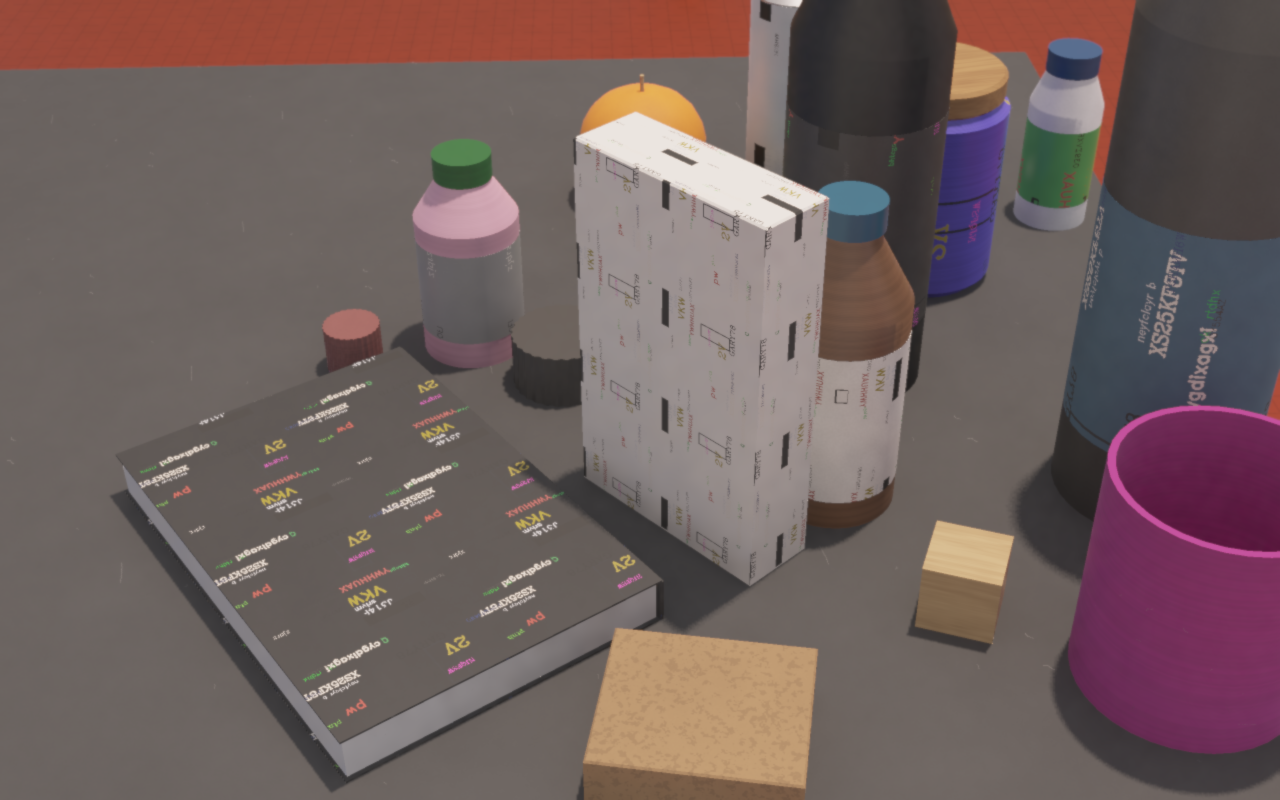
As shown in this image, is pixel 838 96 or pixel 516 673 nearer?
pixel 516 673

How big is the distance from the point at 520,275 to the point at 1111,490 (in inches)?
13.67

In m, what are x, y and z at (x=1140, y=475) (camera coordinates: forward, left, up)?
(0.641, -0.202, -0.030)

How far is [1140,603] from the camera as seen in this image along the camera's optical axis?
1.942ft

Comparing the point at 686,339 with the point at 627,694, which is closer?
the point at 627,694

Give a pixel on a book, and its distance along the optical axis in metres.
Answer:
[385, 555], 0.678 metres

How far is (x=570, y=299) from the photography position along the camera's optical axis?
889 mm

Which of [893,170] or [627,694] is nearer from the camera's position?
[627,694]

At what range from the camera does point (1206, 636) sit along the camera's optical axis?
582mm

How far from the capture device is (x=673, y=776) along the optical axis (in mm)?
579

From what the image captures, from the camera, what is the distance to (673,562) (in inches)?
27.85

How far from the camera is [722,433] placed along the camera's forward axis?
66.2 cm

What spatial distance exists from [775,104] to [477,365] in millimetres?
248

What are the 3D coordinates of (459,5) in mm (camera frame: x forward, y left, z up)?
(3371, 383, 836)

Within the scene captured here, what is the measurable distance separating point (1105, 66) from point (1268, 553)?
2.720 meters

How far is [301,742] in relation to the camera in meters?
0.622

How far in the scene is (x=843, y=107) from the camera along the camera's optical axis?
712mm

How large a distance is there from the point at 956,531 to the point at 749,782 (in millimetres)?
160
